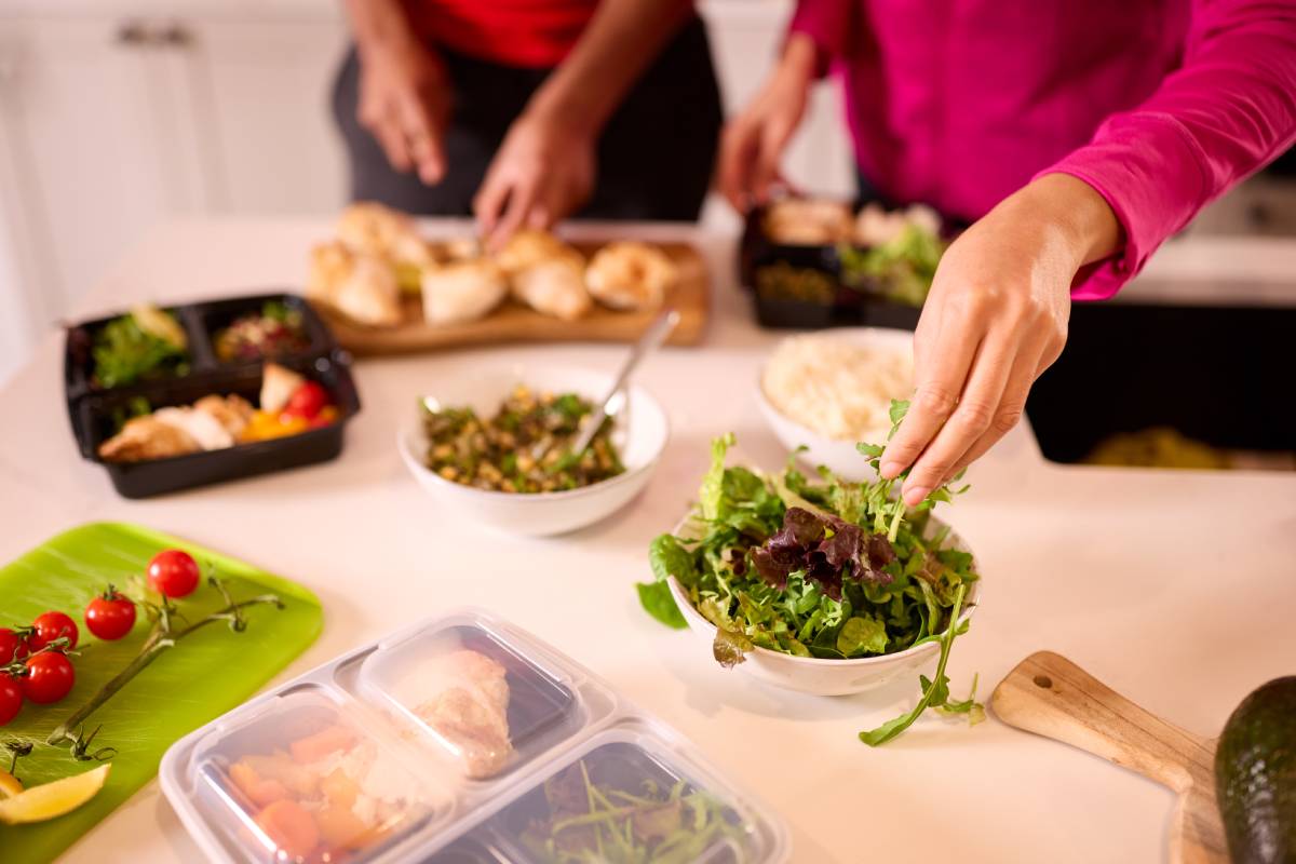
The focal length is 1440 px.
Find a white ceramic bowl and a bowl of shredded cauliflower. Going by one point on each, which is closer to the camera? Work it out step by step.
White ceramic bowl: pixel (822, 667), depth ~ 68.4 cm
Bowl of shredded cauliflower: pixel (836, 393), depth ~ 90.0 cm
Comparison: 68.4 < 90.0
Closer to the camera: white ceramic bowl
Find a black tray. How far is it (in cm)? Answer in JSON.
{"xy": [203, 383], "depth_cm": 94.7}
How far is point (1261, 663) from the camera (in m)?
0.768
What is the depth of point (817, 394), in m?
0.902
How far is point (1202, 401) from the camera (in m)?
1.213
